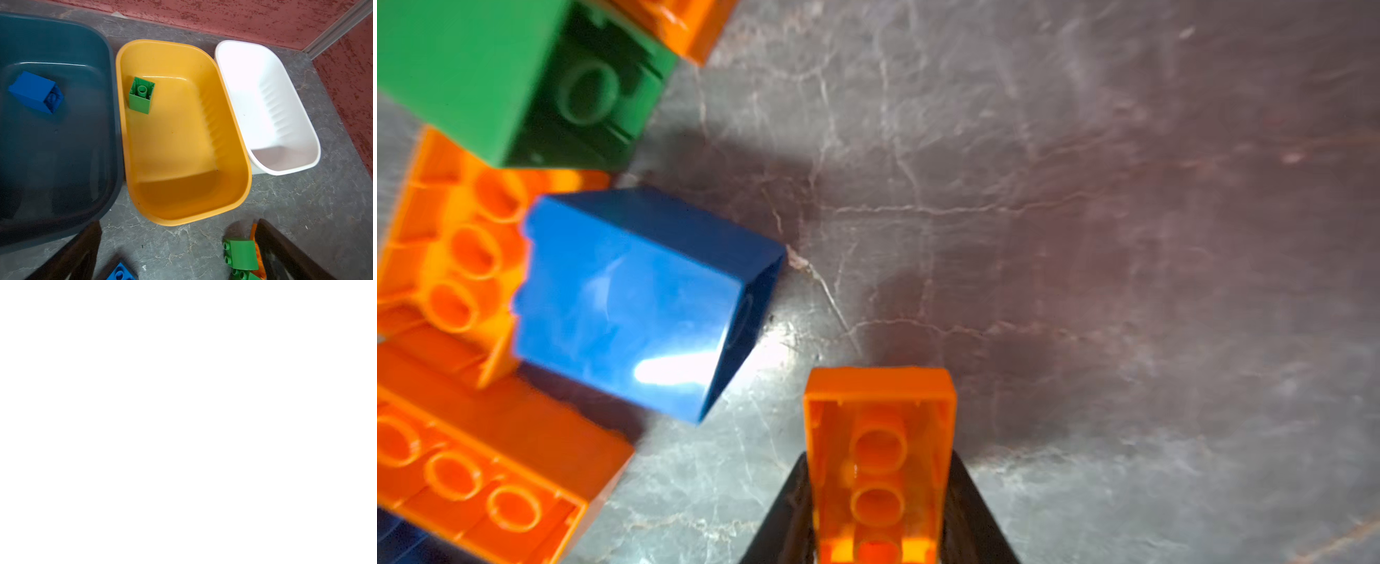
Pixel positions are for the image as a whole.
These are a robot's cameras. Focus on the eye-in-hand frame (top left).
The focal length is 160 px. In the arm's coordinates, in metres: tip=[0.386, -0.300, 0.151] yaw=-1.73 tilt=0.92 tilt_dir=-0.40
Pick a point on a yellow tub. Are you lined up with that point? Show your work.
Yellow tub: at (174, 145)
Going straight down, the gripper lands at: (155, 223)
Offset right in the picture ≈ 0.037 m
Offset up in the picture ≈ 0.105 m
Picture right, in the arm's axes = (cos(yaw), sin(yaw)) = (cos(-1.73), sin(-1.73)) = (-0.159, -0.987)
Picture up, in the arm's axes = (-sin(yaw), cos(yaw)) = (0.987, -0.159)
Move = offset right × picture right + offset up × picture up = 0.037 × (-0.159, -0.987) + 0.105 × (0.987, -0.159) = (0.098, -0.053) m
New position = tip + move = (0.386, -0.300) + (0.098, -0.053) = (0.484, -0.353) m
Distance to move = √(0.098² + (-0.053)²) = 0.111 m
Lined up (within 0.02 m)? 0.111 ≥ 0.02, so no
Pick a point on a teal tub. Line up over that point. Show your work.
Teal tub: at (40, 157)
Going straight down, the gripper lands at: (155, 223)
Offset right in the picture ≈ -0.140 m
Offset up in the picture ≈ 0.072 m
Picture right, in the arm's axes = (cos(yaw), sin(yaw)) = (cos(-1.73), sin(-1.73)) = (-0.159, -0.987)
Picture up, in the arm's axes = (-sin(yaw), cos(yaw)) = (0.987, -0.159)
Move = offset right × picture right + offset up × picture up = -0.140 × (-0.159, -0.987) + 0.072 × (0.987, -0.159) = (0.093, 0.127) m
New position = tip + move = (0.386, -0.300) + (0.093, 0.127) = (0.479, -0.173) m
Distance to move = √(0.093² + 0.127²) = 0.157 m
Lined up to begin with (within 0.02 m)? 0.157 ≥ 0.02, so no
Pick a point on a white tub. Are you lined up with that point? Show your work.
White tub: at (270, 109)
Going straight down, the gripper lands at: (155, 223)
Offset right in the picture ≈ 0.258 m
Offset up in the picture ≈ 0.206 m
Picture right, in the arm's axes = (cos(yaw), sin(yaw)) = (cos(-1.73), sin(-1.73)) = (-0.159, -0.987)
Picture up, in the arm's axes = (-sin(yaw), cos(yaw)) = (0.987, -0.159)
Move = offset right × picture right + offset up × picture up = 0.258 × (-0.159, -0.987) + 0.206 × (0.987, -0.159) = (0.162, -0.287) m
New position = tip + move = (0.386, -0.300) + (0.162, -0.287) = (0.548, -0.587) m
Distance to move = √(0.162² + (-0.287)²) = 0.330 m
Lined up (within 0.02 m)? 0.330 ≥ 0.02, so no
